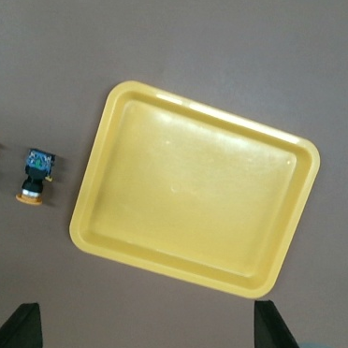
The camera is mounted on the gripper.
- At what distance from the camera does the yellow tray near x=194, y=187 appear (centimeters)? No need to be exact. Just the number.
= 57
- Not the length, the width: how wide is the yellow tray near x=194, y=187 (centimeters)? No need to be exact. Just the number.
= 33
